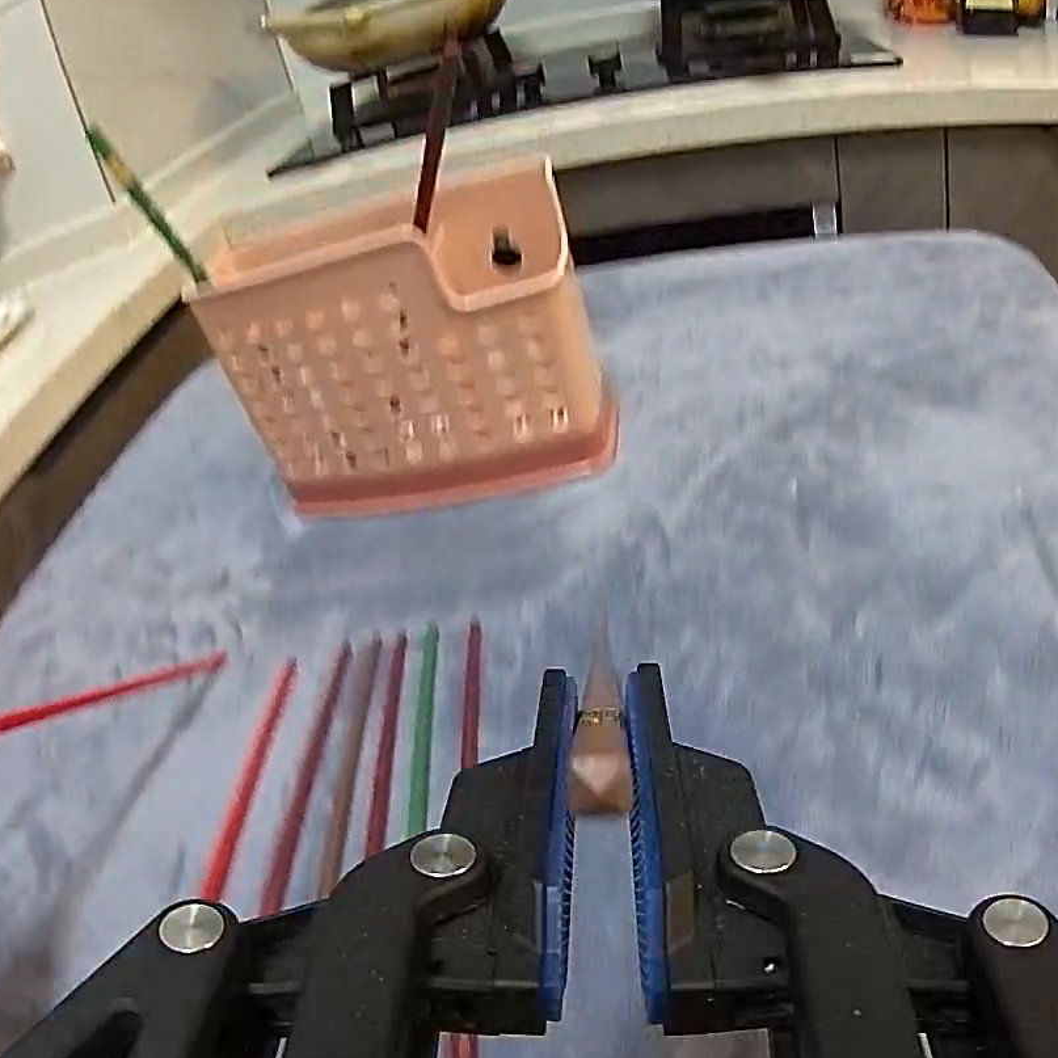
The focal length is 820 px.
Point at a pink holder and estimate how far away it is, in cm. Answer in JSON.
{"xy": [404, 390], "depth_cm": 37.2}
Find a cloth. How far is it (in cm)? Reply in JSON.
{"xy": [928, 560], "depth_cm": 31.1}
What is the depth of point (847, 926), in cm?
6.2
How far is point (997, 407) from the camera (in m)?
0.374
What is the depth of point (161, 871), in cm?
26.7
